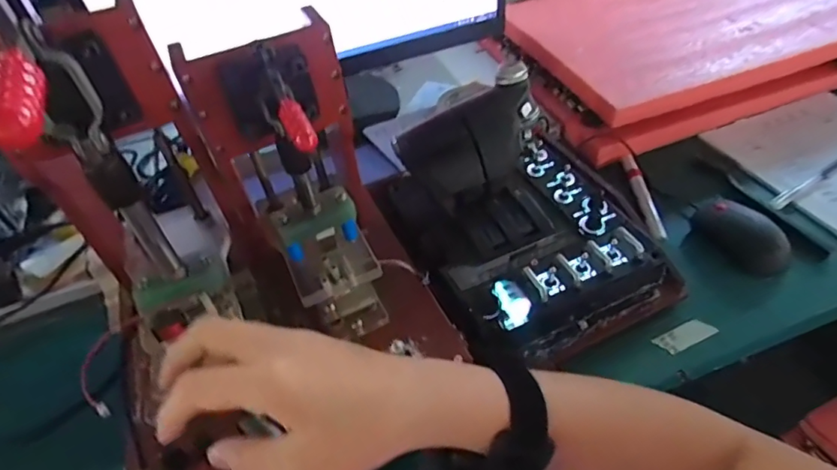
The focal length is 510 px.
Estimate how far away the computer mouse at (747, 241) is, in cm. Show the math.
Opposite edges: (705, 200), (783, 271)
Actual size ≈ 10.9 cm
Apparent size = √((783 - 705)² + (271 - 200)²) = 105 px
Distance from the camera = focal length · actual size / apparent size = 510 · 10.9 / 105 = 52.9 cm
